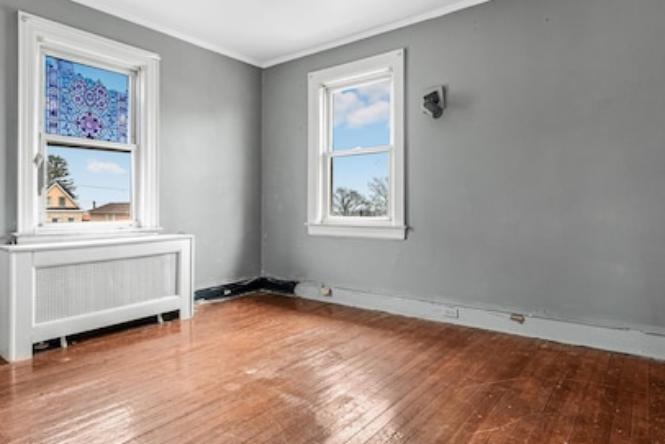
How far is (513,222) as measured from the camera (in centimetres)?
340

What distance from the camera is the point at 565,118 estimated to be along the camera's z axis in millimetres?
3156

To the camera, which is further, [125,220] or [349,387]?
[125,220]

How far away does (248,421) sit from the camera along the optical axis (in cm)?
197

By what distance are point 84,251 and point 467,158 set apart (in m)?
3.06

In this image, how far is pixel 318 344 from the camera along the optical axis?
3.08 metres

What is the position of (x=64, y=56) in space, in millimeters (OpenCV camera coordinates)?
(-2177, -1344, 3294)

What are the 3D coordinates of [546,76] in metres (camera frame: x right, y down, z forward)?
(1.57, -1.09, 3.22)

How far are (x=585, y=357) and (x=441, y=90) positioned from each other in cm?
224

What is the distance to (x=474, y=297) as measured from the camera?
3.59m

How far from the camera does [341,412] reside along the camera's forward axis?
2.09m

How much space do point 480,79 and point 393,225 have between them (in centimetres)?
143

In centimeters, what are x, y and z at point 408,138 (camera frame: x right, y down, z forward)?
(68, -77, 391)

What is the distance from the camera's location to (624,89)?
116 inches

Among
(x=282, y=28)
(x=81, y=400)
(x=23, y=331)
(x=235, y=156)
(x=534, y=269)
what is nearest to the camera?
(x=81, y=400)

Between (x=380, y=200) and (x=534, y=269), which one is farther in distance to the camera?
(x=380, y=200)

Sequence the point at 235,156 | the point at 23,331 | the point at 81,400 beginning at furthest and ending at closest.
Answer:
the point at 235,156 → the point at 23,331 → the point at 81,400

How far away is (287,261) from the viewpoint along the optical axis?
15.7 feet

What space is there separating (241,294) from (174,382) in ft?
7.64

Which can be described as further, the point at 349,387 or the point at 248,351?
the point at 248,351

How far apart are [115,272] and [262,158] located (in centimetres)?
223

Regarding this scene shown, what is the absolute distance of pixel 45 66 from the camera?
125 inches

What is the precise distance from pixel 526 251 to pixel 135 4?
372 centimetres
